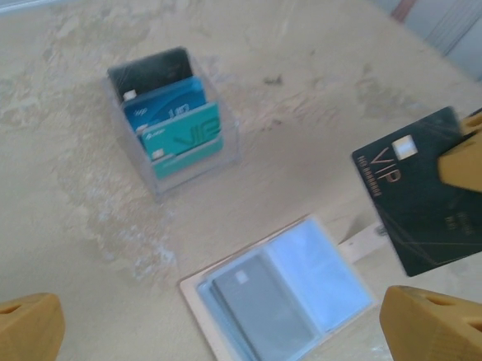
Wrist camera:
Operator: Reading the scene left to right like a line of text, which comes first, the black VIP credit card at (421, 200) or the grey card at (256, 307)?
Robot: the grey card
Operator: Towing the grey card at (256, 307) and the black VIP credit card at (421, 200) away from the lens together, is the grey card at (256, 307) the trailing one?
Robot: no
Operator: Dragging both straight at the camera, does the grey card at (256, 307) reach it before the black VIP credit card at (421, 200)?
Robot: no
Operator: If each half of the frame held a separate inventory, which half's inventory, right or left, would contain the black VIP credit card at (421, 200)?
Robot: right
